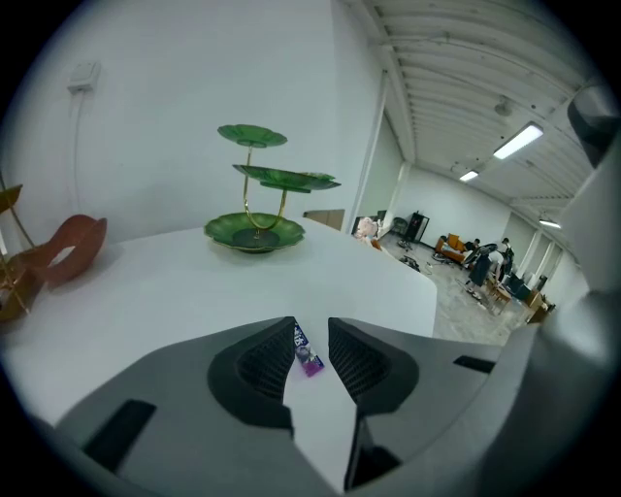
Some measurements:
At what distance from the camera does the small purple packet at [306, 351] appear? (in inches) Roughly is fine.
6 in from the camera.
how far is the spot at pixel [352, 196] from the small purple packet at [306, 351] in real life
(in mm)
Straight line: 1543 mm.
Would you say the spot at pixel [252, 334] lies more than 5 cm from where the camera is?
Yep.
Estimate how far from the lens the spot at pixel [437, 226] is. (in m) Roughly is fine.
It's about 4.00 m away.
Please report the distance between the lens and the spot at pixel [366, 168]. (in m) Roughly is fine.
The camera is 1.41 m from the spot at pixel [366, 168].
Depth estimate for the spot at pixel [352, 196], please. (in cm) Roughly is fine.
Looks like 148 cm.
